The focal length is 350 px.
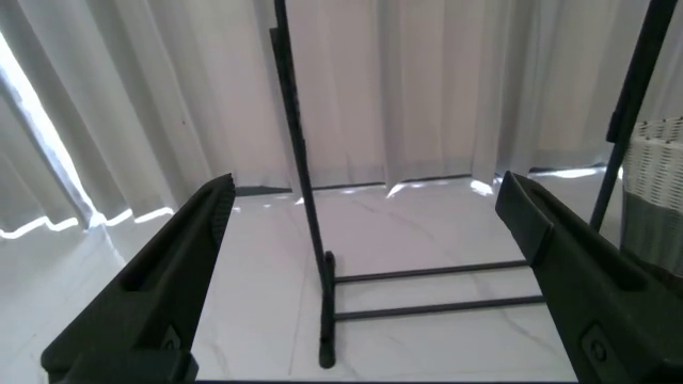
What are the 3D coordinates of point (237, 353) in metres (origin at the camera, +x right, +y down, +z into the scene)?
(-0.266, 0.418, 0.890)

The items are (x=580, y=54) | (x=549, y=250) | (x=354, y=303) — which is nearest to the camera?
(x=549, y=250)

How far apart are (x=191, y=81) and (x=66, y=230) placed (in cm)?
86.7

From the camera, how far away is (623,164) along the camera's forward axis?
2.608 feet

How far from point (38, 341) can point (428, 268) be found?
1.17 meters

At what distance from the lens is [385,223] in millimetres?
1313

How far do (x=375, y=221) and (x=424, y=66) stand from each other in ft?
1.98

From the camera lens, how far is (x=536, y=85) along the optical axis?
1253mm

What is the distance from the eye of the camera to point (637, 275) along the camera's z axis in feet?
0.46

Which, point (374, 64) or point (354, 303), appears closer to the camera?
point (354, 303)

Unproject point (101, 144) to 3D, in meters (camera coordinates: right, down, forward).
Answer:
(-0.928, -0.187, 1.333)

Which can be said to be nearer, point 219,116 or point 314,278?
point 314,278

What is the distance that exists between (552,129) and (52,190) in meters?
2.07

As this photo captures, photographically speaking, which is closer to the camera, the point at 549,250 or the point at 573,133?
the point at 549,250

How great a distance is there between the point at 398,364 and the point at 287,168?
2.918 feet

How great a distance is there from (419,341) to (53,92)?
1483 mm

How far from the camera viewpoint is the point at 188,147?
1452mm

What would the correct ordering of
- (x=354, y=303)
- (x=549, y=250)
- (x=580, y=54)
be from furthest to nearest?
(x=580, y=54) > (x=354, y=303) > (x=549, y=250)

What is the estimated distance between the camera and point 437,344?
2.836 ft

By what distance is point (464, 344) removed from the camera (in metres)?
0.85

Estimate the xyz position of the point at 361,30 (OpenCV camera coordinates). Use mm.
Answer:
(73, -563, 1196)

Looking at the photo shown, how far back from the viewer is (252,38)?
1195 millimetres

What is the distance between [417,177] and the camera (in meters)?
1.52
